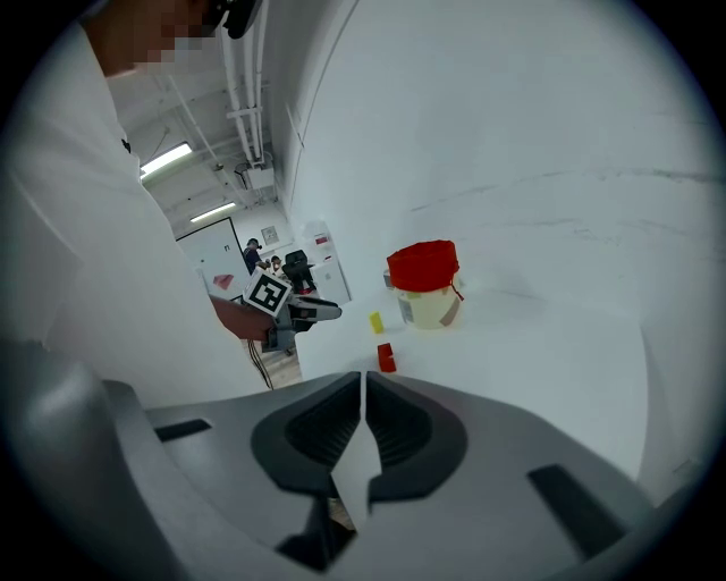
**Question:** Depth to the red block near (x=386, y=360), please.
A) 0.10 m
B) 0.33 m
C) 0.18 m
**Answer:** B

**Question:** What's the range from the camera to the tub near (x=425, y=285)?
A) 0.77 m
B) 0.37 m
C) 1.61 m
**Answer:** B

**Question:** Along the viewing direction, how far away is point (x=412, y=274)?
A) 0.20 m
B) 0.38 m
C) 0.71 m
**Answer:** B

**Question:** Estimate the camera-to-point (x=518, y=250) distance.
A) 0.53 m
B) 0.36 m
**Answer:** B

